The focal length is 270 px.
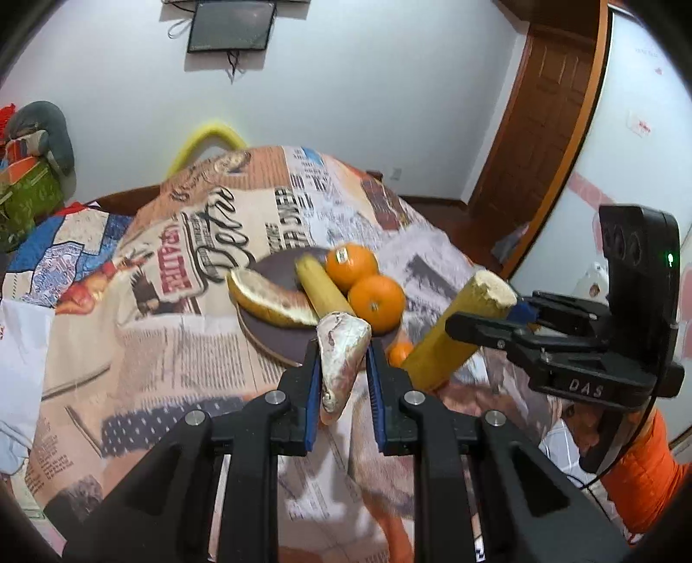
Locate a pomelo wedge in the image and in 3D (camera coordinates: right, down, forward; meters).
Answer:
[342,355], at (-0.002, 0.031, 0.104)

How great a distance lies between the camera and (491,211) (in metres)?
2.004

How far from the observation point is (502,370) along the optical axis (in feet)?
0.986

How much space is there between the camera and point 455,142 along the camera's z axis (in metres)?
1.821

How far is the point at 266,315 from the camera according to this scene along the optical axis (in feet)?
0.867

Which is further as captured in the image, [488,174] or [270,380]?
[488,174]

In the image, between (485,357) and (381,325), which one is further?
(485,357)

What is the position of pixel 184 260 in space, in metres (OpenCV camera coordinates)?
(-0.224, -0.027, 0.318)

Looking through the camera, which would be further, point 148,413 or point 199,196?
point 199,196

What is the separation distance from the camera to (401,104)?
56.39 inches

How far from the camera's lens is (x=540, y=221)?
1.082m

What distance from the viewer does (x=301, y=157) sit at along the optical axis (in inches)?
25.48

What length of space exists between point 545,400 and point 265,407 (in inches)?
14.91

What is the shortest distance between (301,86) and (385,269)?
1.301m

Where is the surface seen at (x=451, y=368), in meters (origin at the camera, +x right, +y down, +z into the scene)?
(0.077, 0.066, 0.179)

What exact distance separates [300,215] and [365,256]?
0.222 m

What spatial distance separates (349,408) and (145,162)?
5.034 feet

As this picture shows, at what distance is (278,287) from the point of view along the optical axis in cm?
29.7
